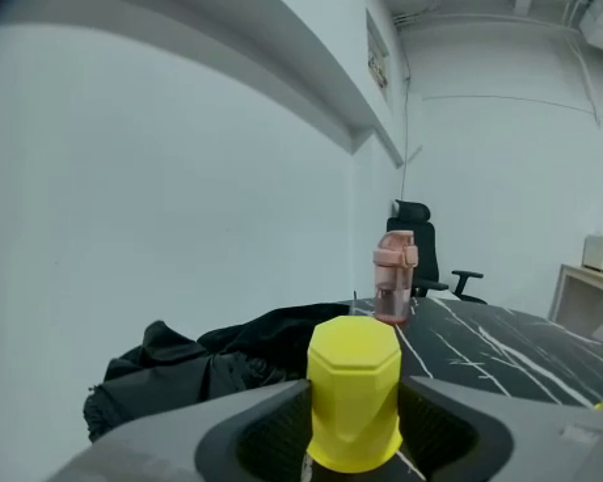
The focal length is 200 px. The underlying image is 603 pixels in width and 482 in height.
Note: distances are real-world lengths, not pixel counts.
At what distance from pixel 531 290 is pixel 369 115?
5.788 feet

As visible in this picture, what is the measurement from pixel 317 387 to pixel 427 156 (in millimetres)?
1804

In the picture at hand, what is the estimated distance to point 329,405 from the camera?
0.278 feet

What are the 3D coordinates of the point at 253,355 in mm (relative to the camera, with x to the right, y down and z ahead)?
(-59, 125, 201)

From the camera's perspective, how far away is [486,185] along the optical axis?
3.632 feet

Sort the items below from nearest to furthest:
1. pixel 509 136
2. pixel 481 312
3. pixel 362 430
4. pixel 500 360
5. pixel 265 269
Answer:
pixel 362 430, pixel 500 360, pixel 481 312, pixel 265 269, pixel 509 136

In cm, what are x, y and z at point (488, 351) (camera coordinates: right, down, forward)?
(28.6, 16.6, 18.7)

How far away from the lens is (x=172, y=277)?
0.384m

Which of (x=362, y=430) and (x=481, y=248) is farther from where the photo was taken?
(x=481, y=248)

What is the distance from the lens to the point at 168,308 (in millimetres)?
371

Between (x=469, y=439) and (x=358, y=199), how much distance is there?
42.75 inches

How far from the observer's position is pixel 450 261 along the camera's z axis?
1293 mm

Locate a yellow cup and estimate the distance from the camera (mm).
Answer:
(354, 392), 81 mm

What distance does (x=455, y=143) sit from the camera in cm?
123.5

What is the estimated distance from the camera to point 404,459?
86 mm

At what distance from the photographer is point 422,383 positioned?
7.4 centimetres

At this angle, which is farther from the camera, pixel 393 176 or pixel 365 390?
pixel 393 176

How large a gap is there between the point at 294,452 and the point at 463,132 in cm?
196.6
